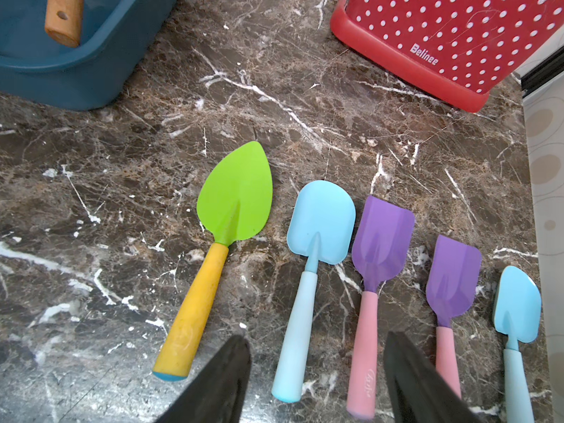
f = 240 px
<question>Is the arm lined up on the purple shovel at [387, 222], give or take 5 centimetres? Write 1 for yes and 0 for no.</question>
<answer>0</answer>
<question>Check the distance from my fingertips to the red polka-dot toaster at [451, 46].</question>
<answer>approx. 38.8 centimetres</answer>
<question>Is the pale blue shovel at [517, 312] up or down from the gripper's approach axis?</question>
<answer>down</answer>
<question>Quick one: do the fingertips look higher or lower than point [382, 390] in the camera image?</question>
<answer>higher</answer>
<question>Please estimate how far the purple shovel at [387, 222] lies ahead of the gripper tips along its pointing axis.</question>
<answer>approx. 18.3 centimetres</answer>
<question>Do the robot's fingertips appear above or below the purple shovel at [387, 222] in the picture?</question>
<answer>below</answer>
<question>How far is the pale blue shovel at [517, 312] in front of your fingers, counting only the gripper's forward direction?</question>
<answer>approx. 15.8 centimetres</answer>
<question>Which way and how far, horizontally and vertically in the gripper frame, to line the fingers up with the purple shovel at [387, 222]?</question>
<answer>right by 8.1 centimetres, then down by 5.0 centimetres</answer>
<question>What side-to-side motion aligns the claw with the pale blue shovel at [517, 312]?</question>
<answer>right by 25.6 centimetres</answer>
